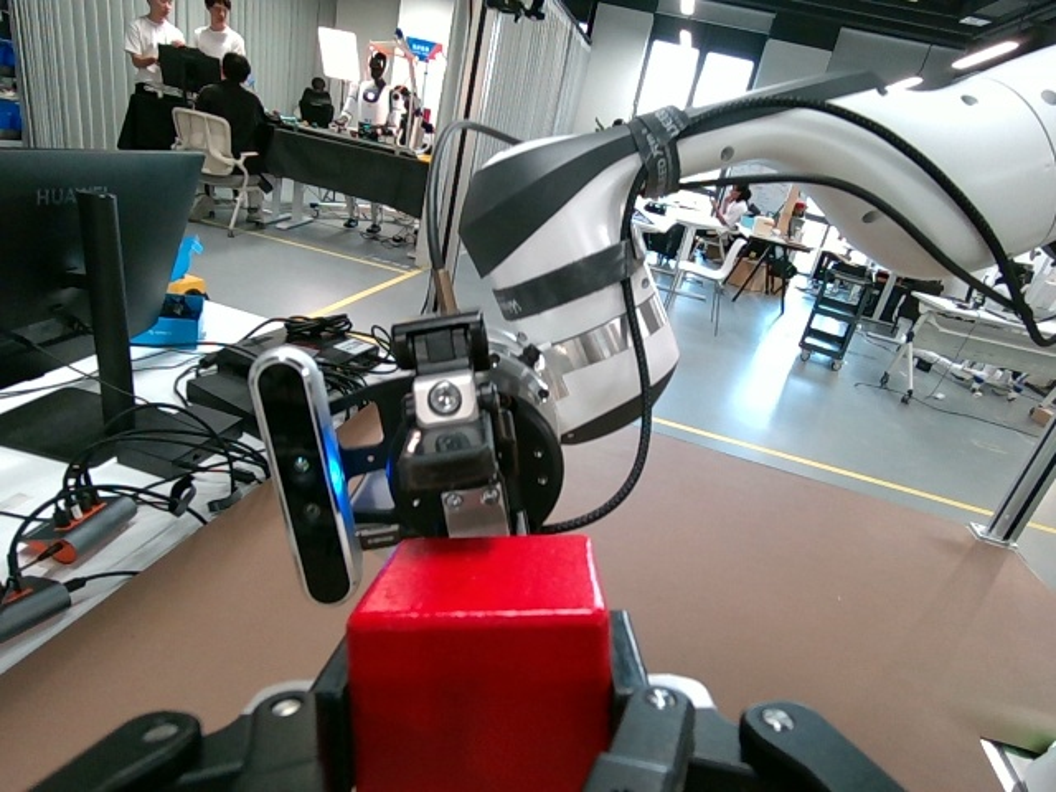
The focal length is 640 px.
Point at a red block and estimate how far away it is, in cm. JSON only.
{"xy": [482, 667], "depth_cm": 12.0}
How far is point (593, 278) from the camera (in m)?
0.386
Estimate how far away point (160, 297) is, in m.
1.089
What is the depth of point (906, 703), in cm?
74.7
